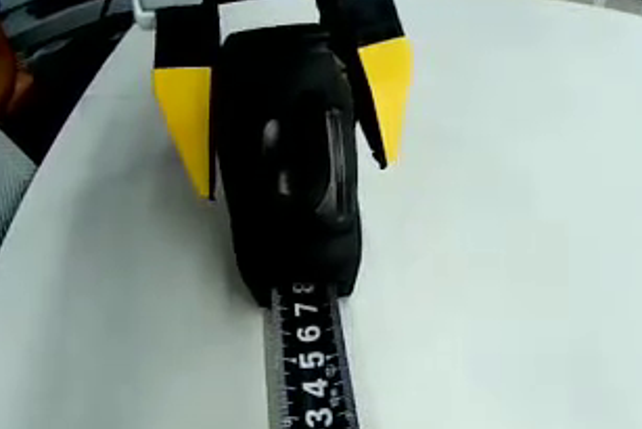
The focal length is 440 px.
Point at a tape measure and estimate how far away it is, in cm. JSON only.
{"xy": [316, 409], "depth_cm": 13.1}
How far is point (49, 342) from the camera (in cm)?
16.2
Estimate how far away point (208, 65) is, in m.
0.139
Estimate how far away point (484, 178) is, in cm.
21.0
